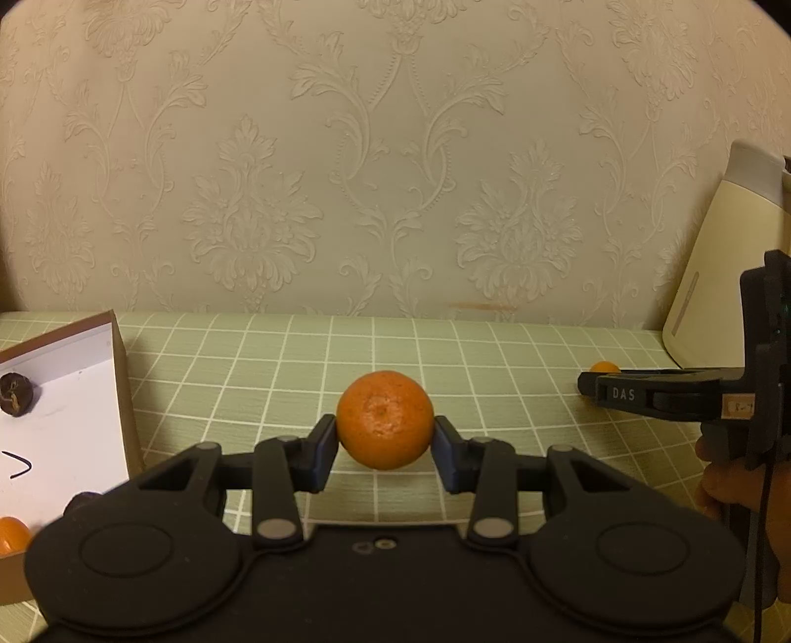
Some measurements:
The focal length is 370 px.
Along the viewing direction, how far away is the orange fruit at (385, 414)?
Close to 13.6 cm.
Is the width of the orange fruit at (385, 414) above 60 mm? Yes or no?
No.
